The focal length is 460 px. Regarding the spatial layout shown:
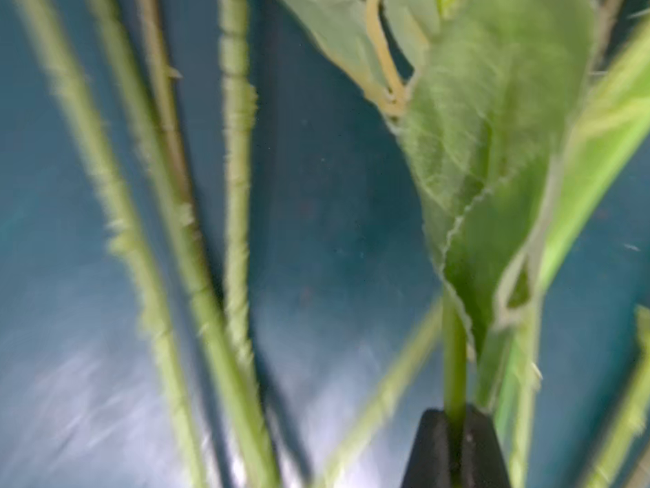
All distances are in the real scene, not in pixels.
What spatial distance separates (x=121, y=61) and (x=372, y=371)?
0.339ft

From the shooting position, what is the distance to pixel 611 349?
0.472ft

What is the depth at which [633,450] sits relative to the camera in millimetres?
150

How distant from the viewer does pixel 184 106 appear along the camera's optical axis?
132 millimetres

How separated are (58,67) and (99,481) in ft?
0.33

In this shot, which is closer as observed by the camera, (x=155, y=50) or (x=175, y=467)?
(x=155, y=50)

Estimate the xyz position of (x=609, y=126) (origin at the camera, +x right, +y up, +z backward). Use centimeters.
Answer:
(7.1, 2.7, -10.1)

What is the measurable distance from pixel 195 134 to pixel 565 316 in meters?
0.12

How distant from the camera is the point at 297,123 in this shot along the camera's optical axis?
0.13 m

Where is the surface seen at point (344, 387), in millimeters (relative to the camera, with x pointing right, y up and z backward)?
(7, -39, -146)

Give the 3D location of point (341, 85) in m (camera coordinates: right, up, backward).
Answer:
(0.005, 0.042, -0.130)

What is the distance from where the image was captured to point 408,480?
0.08 m

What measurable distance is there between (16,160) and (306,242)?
2.80 inches

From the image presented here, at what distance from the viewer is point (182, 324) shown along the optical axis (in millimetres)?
142

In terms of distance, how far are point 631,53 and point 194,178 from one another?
119 millimetres

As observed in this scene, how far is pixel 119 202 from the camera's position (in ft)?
0.45

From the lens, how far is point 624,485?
15.3 centimetres

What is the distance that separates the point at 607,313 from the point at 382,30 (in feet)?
0.37

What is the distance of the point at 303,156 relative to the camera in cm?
13.4
